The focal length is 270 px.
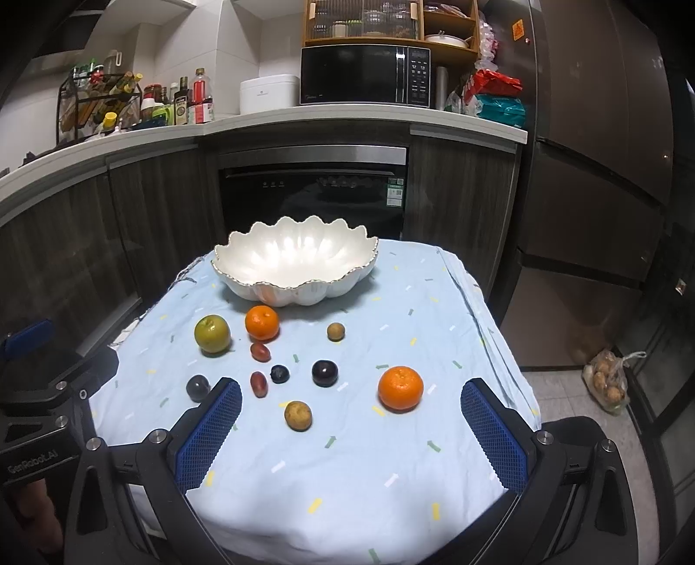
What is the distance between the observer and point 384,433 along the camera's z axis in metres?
0.22

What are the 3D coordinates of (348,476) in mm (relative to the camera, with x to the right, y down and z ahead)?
(-3, 147, 187)

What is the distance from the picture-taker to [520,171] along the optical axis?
0.58m

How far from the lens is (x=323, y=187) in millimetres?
709

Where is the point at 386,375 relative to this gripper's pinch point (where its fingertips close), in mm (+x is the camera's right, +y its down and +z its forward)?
(32, 36, 120)

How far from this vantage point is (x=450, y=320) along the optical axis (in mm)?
362

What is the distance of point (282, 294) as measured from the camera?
336 mm

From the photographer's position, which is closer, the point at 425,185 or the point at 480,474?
the point at 480,474

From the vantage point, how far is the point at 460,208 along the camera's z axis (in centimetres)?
68.5

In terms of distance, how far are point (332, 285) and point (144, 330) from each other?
304 mm

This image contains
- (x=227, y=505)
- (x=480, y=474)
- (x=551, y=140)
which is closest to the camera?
(x=227, y=505)

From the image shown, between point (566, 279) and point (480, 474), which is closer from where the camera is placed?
point (480, 474)

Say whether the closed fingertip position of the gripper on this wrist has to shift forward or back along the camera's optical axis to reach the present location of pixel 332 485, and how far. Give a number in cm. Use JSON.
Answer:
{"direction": "forward", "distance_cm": 5.1}

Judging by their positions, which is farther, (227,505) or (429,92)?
(429,92)

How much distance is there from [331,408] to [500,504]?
0.19 meters

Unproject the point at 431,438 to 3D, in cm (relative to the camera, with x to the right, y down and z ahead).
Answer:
(7.4, 12.8, 21.6)

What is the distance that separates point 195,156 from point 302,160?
13.57 inches

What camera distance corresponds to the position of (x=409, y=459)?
200 mm

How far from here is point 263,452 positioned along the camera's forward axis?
0.20 m

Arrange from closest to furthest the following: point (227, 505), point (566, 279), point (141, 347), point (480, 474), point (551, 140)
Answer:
point (227, 505) → point (480, 474) → point (141, 347) → point (551, 140) → point (566, 279)

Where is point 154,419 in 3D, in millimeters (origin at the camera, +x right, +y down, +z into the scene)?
(-214, 128, 208)

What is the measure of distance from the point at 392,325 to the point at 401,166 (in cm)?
49.4

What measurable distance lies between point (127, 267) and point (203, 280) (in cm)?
24.6

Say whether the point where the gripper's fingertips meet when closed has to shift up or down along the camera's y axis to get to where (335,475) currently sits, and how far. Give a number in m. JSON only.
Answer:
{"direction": "down", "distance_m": 0.110}

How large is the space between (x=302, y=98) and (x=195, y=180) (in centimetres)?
44.3

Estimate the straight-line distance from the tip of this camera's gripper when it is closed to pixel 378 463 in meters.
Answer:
0.13

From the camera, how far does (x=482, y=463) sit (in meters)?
0.19
